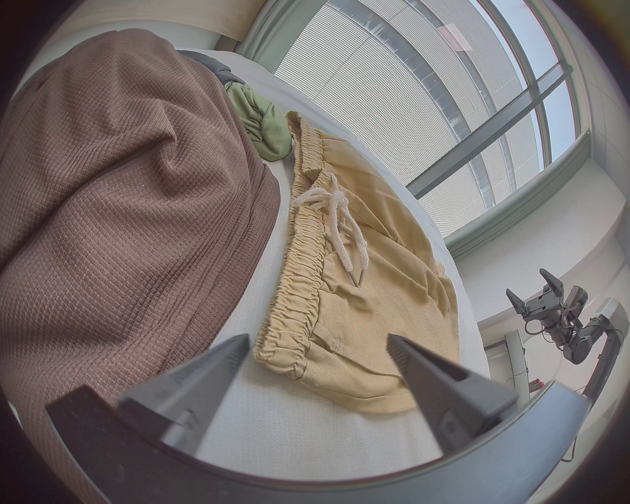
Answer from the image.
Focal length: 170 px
Euclidean distance the surface at (333, 107) to the surface at (291, 164)	1081 mm.
camera range to the surface at (422, 283)	237 mm.
depth reading for the surface at (431, 286)	259 mm.
3D distance between the surface at (422, 283) and the surface at (430, 149)	1389 mm.
